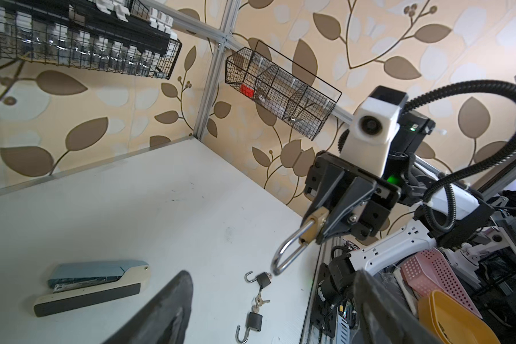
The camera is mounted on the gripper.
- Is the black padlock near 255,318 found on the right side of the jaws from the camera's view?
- No
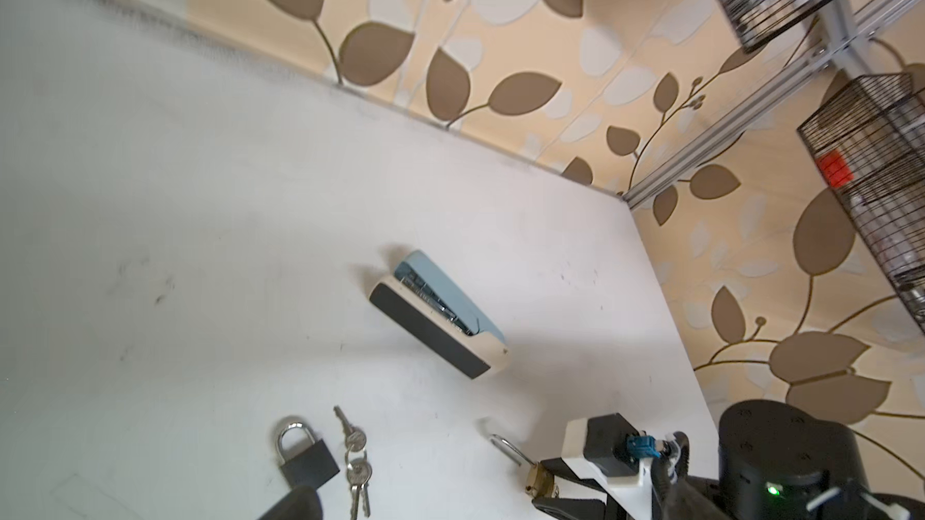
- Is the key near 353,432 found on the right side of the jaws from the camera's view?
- No
